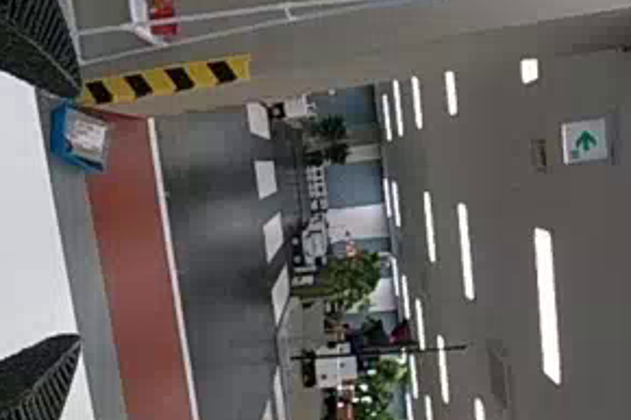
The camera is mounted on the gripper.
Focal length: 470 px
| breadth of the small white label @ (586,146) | 0.7 ft |
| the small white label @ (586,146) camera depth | 8.7 ft |
